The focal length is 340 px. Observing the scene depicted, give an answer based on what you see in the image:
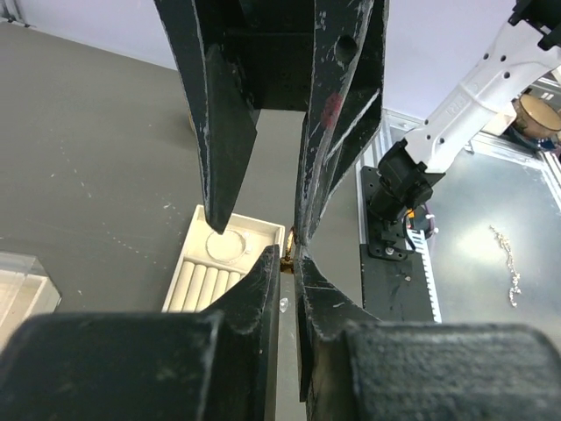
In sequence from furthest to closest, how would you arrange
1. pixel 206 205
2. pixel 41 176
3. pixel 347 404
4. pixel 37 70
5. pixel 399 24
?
1. pixel 399 24
2. pixel 37 70
3. pixel 41 176
4. pixel 206 205
5. pixel 347 404

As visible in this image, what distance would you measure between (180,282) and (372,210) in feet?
1.126

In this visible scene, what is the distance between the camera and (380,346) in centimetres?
3.2

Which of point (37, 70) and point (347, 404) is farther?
point (37, 70)

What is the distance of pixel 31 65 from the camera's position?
0.591 metres

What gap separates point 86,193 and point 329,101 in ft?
1.529

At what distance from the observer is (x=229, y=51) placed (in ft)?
0.503

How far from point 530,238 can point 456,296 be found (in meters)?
0.276

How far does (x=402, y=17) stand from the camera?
0.654m

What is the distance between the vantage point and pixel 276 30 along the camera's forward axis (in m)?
0.149

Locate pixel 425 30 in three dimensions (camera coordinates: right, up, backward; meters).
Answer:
(0.278, 0.357, -0.670)

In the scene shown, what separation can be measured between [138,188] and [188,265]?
15.5 cm

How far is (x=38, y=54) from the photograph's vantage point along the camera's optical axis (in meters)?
0.609

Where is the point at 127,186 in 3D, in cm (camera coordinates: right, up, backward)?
(-23.5, 3.7, -50.9)

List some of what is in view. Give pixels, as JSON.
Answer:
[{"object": "small gold ring", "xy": [287, 257]}, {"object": "thin silver hoop", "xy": [223, 246]}]

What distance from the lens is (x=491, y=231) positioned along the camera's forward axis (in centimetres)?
67.6

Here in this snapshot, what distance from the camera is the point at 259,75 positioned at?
17.4 cm

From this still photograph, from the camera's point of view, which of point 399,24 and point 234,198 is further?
point 399,24
